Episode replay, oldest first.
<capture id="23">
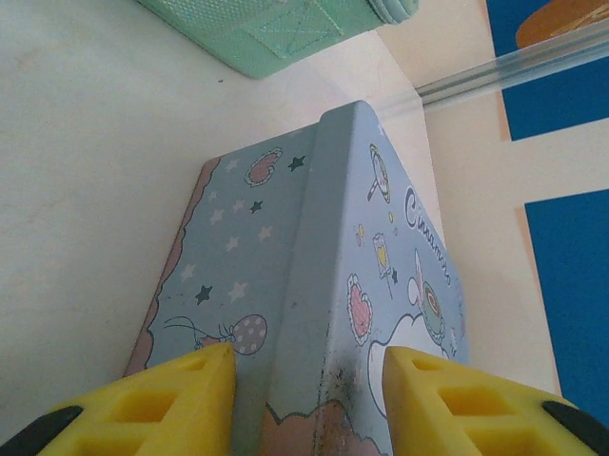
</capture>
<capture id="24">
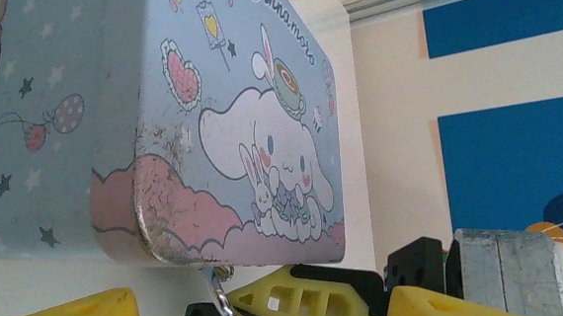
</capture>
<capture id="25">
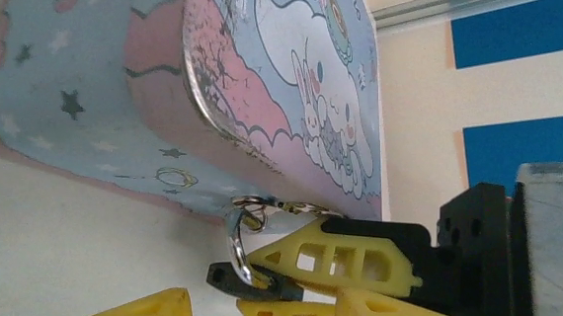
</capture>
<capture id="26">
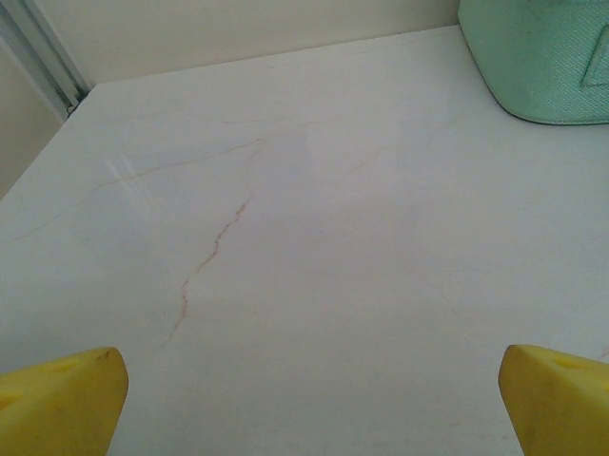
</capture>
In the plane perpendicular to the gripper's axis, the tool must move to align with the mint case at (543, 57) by 0.136 metres to the right and 0.068 metres up.
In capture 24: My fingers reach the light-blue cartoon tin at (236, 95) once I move 0.009 metres to the left, 0.035 metres up and 0.060 metres forward.
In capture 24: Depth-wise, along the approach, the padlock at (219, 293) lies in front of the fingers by 0.040 metres.
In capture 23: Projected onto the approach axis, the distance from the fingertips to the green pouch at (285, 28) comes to 0.119 metres.
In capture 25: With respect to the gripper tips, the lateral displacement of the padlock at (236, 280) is 0.009 metres to the left.
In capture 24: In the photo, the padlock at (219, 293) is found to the left of the gripper.
